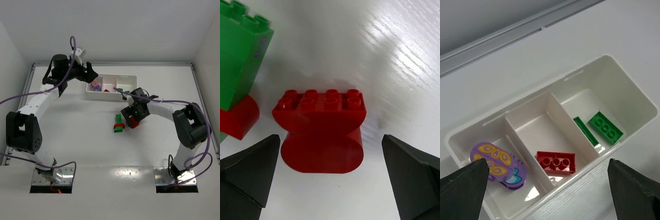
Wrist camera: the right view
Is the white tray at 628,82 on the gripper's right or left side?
right
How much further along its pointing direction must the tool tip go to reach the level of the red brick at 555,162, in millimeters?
136
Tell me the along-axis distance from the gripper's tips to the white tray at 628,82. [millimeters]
244
